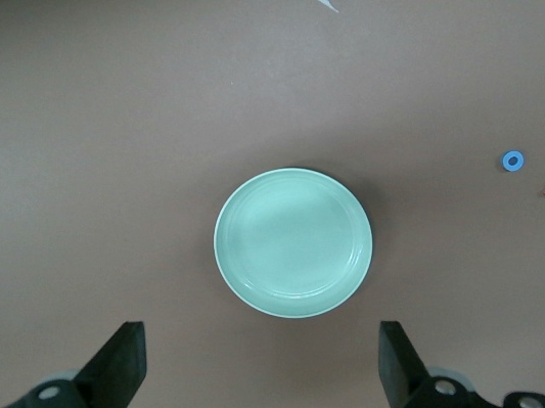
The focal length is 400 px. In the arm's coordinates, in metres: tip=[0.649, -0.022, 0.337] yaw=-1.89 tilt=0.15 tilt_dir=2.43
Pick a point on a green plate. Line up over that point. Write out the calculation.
Green plate: at (292, 232)
Where the gripper would land: (295, 171)
Error right in the image ≈ -0.005 m
Error up in the image ≈ -0.082 m
Image right, in the arm's axes = (cos(yaw), sin(yaw)) = (cos(-1.89), sin(-1.89)) = (-0.314, -0.949)
Image up, in the arm's axes = (-sin(yaw), cos(yaw)) = (0.949, -0.314)
Move = error right × image right + error up × image up = -0.005 × (-0.314, -0.949) + (-0.082) × (0.949, -0.314) = (-0.076, 0.030) m
New position = tip + move = (0.649, -0.022) + (-0.076, 0.030) = (0.573, 0.008) m
Length of the move = √((-0.076)² + 0.030²) = 0.082 m
Lined up before moving (within 0.02 m)? 0.082 ≥ 0.02, so no
